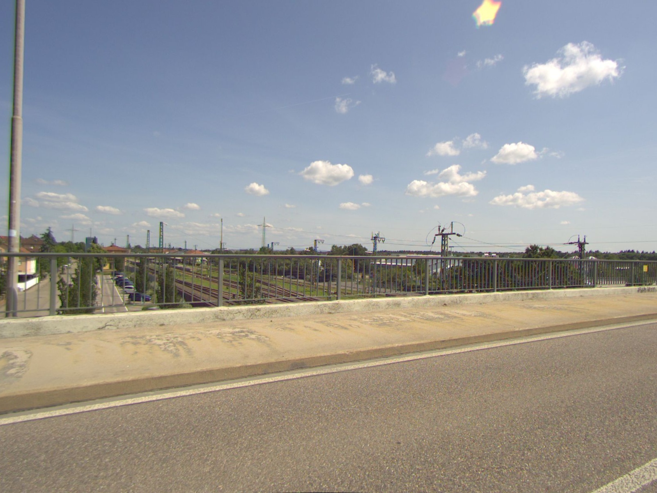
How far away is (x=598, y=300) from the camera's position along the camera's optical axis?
35.8 feet

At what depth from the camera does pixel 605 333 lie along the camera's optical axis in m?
7.39

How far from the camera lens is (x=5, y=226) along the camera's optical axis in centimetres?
586

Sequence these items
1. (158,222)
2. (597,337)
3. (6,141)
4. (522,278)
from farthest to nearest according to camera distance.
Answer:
(158,222), (522,278), (597,337), (6,141)

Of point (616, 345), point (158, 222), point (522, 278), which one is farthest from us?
point (158, 222)

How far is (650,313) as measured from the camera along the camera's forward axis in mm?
9907

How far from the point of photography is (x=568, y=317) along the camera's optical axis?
8.24 m

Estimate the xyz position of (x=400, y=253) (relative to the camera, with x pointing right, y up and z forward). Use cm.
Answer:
(169, -15, 942)

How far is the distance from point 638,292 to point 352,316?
447 inches

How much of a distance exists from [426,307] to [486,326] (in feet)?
6.30

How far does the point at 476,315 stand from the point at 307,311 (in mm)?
3354

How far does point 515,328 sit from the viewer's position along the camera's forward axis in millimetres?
7296

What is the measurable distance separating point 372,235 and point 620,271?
6230cm

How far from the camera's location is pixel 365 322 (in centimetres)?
714

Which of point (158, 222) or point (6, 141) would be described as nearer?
point (6, 141)

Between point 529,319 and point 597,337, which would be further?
point 529,319

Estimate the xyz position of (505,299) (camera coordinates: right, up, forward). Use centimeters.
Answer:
(458, -132, 1048)

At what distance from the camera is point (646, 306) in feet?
33.2

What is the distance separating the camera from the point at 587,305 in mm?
10091

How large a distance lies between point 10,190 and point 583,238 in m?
51.0

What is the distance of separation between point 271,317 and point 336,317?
1.22 m

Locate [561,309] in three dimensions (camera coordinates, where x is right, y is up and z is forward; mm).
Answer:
(5239, -1369, 9127)
